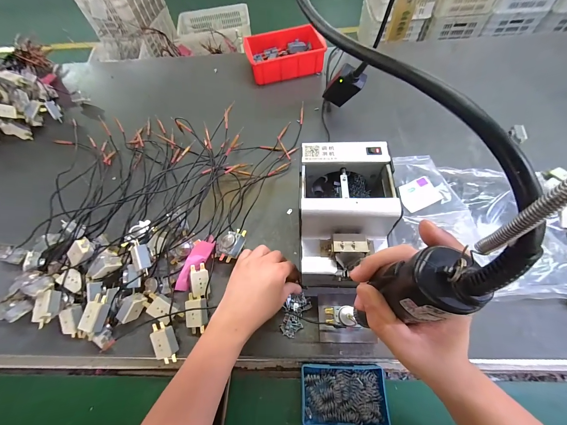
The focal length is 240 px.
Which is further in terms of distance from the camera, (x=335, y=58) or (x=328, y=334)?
(x=335, y=58)

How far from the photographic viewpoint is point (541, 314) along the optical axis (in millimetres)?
354

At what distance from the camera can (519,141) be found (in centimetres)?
48.2

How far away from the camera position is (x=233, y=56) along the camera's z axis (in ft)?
2.23

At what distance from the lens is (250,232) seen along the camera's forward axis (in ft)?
1.49

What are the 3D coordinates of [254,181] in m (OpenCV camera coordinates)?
(-0.060, -0.065, 0.503)

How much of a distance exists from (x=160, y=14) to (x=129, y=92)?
1656 millimetres

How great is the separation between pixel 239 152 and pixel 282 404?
0.47 m

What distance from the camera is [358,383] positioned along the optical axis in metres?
0.34

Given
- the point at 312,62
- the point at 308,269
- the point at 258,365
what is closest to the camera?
the point at 308,269

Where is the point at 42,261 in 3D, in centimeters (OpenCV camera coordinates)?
(-40.4, 8.3, 40.7)

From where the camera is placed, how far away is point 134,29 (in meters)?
1.64

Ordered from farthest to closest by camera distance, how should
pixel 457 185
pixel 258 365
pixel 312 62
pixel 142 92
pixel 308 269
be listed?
pixel 142 92 → pixel 312 62 → pixel 457 185 → pixel 258 365 → pixel 308 269

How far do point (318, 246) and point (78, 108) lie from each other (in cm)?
76.7

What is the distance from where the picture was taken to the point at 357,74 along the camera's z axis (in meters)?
0.45

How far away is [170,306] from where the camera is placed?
1.194 ft

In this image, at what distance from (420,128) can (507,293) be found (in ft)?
1.22

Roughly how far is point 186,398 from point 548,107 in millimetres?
812

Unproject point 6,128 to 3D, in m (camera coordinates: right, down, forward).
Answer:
(-0.684, -0.206, 0.599)

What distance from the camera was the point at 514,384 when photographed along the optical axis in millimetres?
356

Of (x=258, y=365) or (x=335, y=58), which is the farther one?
(x=335, y=58)

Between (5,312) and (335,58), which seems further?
(335,58)

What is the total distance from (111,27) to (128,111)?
1.59 m
